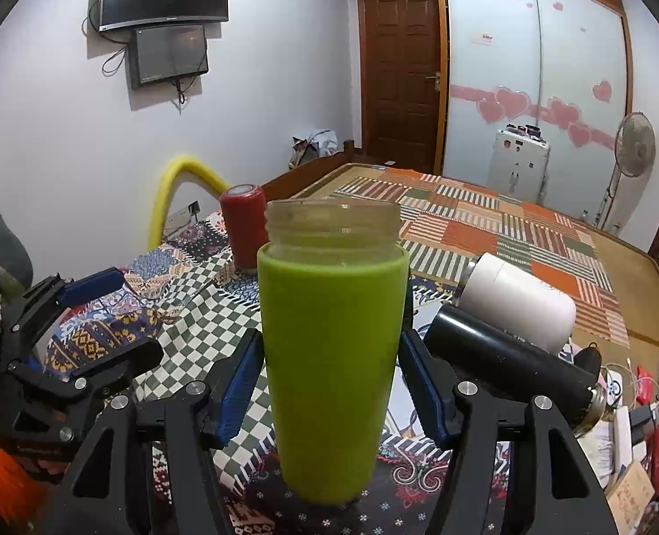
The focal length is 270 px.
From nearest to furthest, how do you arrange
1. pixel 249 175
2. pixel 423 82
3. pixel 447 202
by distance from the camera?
pixel 447 202 < pixel 249 175 < pixel 423 82

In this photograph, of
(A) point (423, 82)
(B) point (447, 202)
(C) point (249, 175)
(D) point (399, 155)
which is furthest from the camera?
(D) point (399, 155)

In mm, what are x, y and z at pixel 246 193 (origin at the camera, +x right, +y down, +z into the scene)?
(-102, -91, 316)

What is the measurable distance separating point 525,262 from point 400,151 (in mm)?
2217

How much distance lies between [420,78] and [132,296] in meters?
2.70

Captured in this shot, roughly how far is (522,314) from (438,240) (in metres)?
0.59

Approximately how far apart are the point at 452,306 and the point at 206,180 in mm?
1408

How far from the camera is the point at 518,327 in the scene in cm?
21.3

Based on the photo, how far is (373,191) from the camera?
108.2 cm

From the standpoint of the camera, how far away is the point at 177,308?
32.9 centimetres

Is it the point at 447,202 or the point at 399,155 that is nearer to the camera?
the point at 447,202

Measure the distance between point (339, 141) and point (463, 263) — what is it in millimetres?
2191

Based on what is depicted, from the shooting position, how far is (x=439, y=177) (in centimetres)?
121.4

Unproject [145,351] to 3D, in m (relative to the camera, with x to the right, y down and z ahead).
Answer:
(-0.088, 0.040, 0.104)

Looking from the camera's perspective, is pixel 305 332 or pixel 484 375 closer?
pixel 305 332

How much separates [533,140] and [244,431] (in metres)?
1.84

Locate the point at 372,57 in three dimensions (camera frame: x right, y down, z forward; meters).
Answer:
(0.427, -2.070, 2.079)

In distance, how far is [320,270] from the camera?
8.3cm

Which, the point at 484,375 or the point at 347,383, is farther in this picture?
the point at 484,375

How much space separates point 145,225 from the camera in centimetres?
106.8

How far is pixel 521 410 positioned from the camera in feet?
0.20

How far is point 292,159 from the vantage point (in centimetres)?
191.6

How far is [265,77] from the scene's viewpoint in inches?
55.17
